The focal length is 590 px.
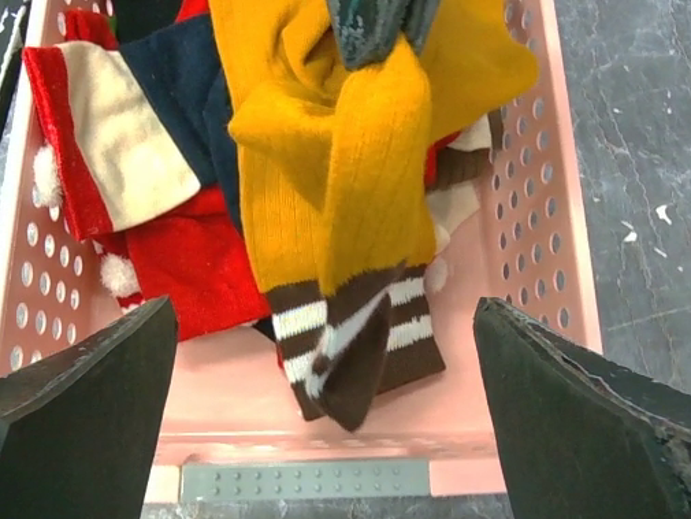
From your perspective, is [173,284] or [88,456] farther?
[173,284]

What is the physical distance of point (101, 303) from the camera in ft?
0.89

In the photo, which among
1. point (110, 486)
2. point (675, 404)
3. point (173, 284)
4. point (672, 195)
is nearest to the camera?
point (675, 404)

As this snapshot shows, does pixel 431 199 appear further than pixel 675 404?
Yes

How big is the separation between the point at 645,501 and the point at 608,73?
1.078ft

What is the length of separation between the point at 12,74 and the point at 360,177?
25.8 centimetres

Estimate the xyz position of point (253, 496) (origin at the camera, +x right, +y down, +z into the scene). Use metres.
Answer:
(-0.029, 0.073, 0.185)

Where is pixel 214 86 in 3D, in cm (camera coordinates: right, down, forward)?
(-5.7, -7.5, 25.5)

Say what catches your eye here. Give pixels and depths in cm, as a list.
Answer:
- brown-and-white striped cuff [356,340]: 16.6 cm
- sock [337,159]: 13.1 cm

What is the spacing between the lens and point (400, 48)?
12.8cm

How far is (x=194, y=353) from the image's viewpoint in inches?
10.71

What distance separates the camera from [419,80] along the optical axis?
126 millimetres

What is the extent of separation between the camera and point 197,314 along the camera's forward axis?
249 millimetres

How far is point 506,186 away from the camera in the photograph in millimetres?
277

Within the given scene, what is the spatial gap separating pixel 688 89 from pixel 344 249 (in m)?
0.30

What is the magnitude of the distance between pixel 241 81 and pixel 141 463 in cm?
17.7

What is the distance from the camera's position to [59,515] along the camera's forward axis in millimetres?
86

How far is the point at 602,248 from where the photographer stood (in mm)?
315
